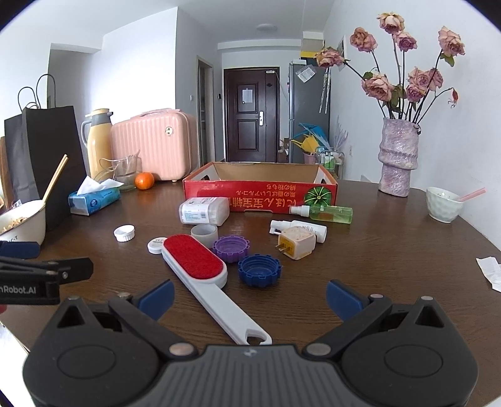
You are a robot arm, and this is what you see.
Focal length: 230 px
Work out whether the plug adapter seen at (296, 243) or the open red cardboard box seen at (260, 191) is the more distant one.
The open red cardboard box.
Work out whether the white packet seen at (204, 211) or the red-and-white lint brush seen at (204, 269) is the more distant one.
The white packet.
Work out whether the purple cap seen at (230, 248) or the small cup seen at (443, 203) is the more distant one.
The small cup.
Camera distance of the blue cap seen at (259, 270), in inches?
11.5 in.
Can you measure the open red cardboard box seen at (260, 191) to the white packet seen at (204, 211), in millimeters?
124 mm.
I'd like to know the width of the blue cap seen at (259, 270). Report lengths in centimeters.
5.4 cm.
